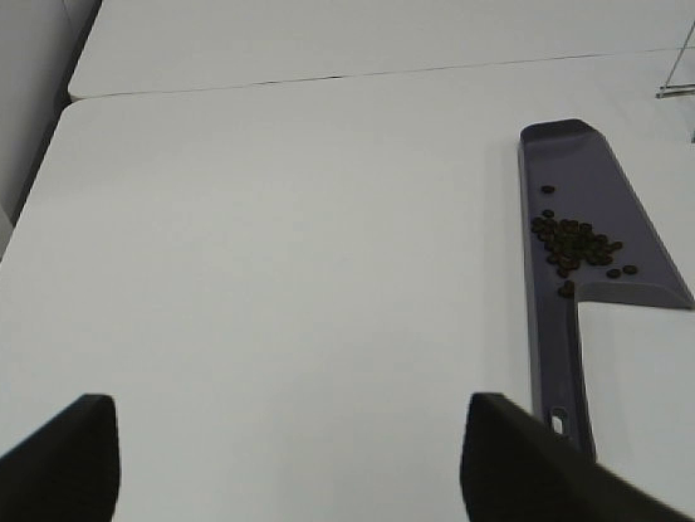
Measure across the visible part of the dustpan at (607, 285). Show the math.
Physical span ≈ 11.7 cm
Opposite edges: (527, 290), (684, 282)
Span in pixels = √((684 - 527)² + (290 - 282)²) = 157 px
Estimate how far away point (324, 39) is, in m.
0.726
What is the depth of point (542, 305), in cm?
45.9
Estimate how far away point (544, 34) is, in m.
0.702
